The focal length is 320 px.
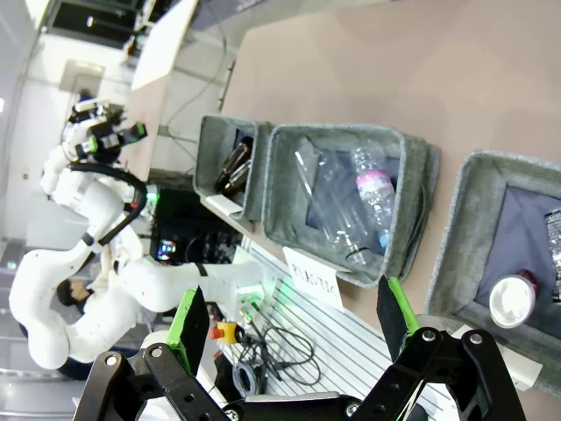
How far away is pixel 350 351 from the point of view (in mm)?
698

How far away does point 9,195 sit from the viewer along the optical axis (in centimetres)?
394.9

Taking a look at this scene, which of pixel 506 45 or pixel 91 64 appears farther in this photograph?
pixel 91 64

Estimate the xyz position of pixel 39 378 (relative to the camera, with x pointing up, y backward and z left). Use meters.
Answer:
(-1.663, -2.295, 2.488)

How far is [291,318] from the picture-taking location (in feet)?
2.81

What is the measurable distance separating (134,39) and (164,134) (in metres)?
3.82

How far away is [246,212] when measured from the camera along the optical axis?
2.248 ft

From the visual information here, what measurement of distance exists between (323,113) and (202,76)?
1439 mm

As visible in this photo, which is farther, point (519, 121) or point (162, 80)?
point (162, 80)

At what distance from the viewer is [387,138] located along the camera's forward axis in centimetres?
43.5

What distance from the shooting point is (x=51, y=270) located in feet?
2.16

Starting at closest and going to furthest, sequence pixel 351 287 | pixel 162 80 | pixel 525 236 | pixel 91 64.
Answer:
1. pixel 525 236
2. pixel 351 287
3. pixel 162 80
4. pixel 91 64

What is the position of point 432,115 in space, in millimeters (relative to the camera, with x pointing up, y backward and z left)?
(161, -452, -241)

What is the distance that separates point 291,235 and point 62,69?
5588mm

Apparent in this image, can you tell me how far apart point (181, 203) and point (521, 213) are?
183.9cm

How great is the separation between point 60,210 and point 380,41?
18.677 ft

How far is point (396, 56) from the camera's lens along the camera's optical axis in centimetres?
50.7

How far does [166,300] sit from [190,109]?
1.40 m

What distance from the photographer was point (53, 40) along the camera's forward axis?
379.1cm

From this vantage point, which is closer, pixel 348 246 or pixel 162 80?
pixel 348 246

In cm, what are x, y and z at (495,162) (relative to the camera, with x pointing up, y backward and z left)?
(6.5, -32.0, -25.8)

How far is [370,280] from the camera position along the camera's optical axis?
1.468ft

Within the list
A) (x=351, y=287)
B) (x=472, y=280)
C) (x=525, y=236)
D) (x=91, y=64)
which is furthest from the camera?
(x=91, y=64)
